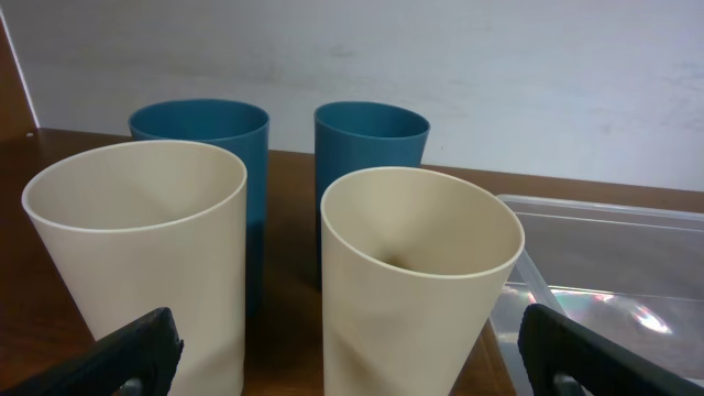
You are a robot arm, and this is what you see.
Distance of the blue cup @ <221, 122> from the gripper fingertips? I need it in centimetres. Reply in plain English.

Estimated at 23.7 cm.

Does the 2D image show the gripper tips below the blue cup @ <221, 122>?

Yes.

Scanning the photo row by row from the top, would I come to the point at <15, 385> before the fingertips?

No.

